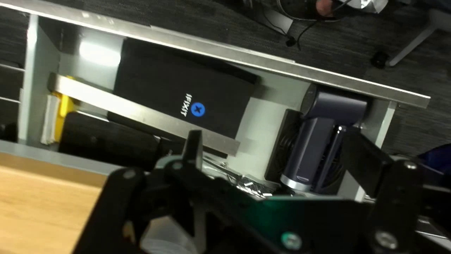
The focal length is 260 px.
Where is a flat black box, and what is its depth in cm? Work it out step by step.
Location: (158, 70)
Endpoints: (121, 60), (246, 106)
Apparent size = sqrt((246 - 121)^2 + (106 - 60)^2) = 133 px
Real size: about 20.6 cm
Depth = focal length * real size / apparent size = 260 * 20.6 / 133 = 40.3 cm
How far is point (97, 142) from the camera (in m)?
0.428
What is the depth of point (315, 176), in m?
0.413
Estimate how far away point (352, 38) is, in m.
1.197
